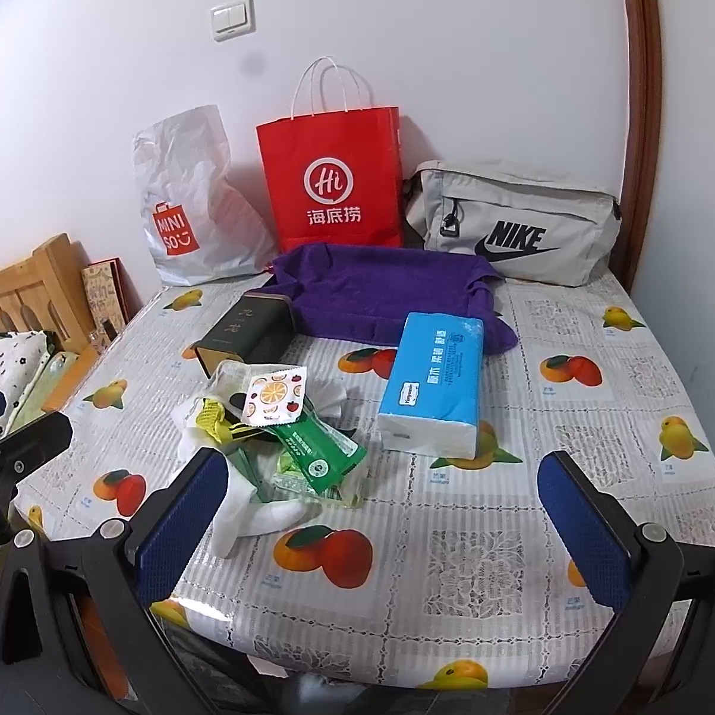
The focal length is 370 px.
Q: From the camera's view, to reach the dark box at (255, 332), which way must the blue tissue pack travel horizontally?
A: left
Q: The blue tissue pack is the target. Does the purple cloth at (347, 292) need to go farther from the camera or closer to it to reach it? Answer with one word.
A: closer
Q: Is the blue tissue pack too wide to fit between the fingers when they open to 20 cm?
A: no
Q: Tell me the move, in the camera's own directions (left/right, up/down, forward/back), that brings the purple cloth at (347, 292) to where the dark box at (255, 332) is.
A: 9.2 cm to the left, 6.8 cm down and 16.0 cm back
